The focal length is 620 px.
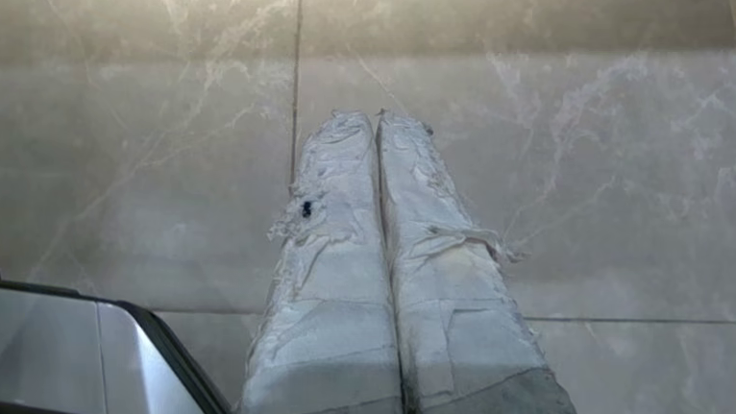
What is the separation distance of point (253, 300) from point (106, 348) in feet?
0.89

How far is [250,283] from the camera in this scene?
0.75m

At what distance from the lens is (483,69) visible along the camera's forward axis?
0.81 m

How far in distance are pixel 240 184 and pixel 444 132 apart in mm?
268

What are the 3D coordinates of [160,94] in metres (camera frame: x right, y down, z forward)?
(-0.281, -0.153, 0.810)

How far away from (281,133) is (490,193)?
27.5cm

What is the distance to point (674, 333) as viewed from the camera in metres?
0.73

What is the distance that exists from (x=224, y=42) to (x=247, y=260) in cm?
30.6

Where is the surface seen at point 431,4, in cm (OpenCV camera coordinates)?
(8.7, -27.9, 84.1)

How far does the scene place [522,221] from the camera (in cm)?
76.2

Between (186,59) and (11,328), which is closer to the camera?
(11,328)

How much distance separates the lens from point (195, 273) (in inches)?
29.52

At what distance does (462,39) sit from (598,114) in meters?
0.20

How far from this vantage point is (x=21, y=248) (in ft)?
2.48

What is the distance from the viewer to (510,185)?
774mm

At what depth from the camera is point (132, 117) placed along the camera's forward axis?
0.80 meters

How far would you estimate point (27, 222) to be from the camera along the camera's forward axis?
30.15 inches

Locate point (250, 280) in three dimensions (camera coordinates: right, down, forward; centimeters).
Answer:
(-14.4, 8.9, 74.8)

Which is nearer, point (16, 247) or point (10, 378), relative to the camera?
point (10, 378)

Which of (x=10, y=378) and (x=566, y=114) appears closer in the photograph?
(x=10, y=378)

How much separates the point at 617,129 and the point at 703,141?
0.337 ft
